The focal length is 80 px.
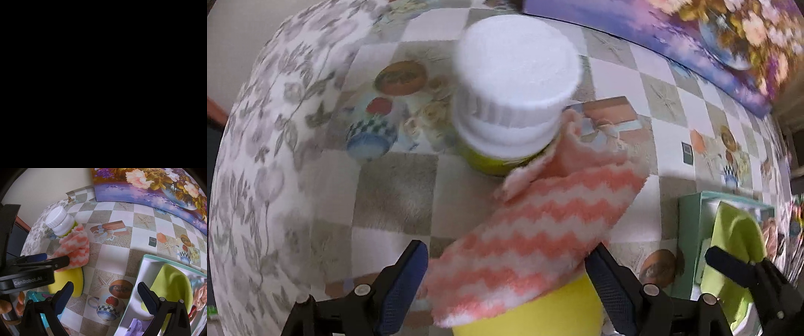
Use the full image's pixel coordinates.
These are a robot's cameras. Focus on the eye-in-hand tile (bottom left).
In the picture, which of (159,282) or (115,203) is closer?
(159,282)

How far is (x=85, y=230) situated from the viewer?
0.21m

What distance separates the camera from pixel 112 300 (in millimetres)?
149

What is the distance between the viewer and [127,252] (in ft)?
0.56

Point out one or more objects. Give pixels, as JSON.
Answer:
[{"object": "lime-green cloth", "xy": [173, 287]}, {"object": "flower painting", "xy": [149, 187]}, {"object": "purple packet", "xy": [137, 325]}, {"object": "teal-rimmed box", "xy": [142, 266]}]

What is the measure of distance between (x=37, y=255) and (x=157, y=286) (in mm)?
265

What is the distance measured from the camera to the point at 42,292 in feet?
0.47

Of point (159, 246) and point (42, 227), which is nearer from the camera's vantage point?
point (159, 246)

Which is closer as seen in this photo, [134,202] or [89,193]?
[134,202]

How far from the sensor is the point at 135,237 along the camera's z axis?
0.18 meters

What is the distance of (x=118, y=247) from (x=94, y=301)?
0.13m

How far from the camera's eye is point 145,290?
0.276 feet

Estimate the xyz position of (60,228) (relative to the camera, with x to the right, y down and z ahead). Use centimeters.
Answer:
(-9.0, -6.4, 13.6)

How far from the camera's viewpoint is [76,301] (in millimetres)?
162

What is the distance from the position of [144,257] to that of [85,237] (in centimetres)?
11.6

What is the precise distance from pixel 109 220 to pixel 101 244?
8.0 cm

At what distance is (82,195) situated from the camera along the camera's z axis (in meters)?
0.27

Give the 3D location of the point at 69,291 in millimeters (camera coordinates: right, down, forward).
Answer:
(-46, 43, 92)
